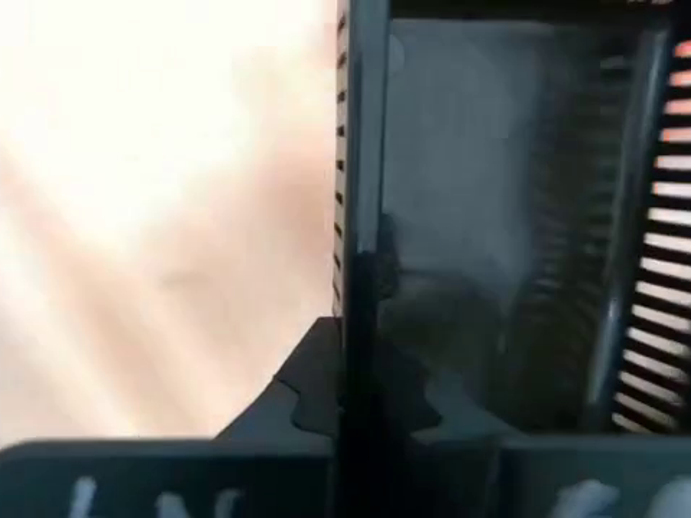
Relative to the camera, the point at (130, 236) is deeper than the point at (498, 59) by 32 mm.
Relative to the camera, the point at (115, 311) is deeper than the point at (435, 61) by 38 mm.
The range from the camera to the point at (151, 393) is 225 mm.
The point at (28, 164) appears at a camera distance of 207 mm.
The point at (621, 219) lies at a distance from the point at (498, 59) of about 88 mm.
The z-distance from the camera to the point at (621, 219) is 212 mm.
